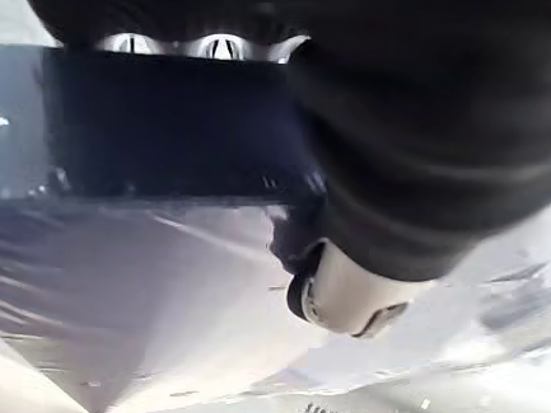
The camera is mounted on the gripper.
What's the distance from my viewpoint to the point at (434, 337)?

6.9 in

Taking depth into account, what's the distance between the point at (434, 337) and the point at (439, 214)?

5.4 in

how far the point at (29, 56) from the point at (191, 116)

1.4 in

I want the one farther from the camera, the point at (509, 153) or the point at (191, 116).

The point at (191, 116)

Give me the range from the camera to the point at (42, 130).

2.7 in

